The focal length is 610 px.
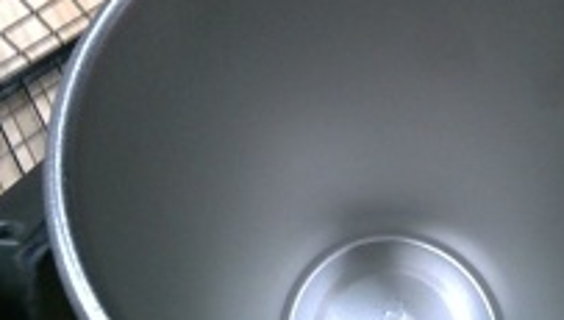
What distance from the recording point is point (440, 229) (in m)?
0.113

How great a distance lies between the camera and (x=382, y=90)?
99 mm

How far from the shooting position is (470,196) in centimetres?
10.5

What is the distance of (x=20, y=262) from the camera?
0.214 ft

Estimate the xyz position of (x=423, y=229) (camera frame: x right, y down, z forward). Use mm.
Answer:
(27, 13, 114)

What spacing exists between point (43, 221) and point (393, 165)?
60 mm

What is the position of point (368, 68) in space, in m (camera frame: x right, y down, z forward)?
(0.014, -0.015, 0.096)

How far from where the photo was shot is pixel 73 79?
0.069 metres

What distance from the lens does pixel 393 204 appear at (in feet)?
0.371

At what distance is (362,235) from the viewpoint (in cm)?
11.7

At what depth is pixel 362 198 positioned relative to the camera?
112 mm

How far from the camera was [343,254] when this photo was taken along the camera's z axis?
119 mm

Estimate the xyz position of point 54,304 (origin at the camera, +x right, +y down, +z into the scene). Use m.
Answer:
(-0.025, 0.016, 0.071)
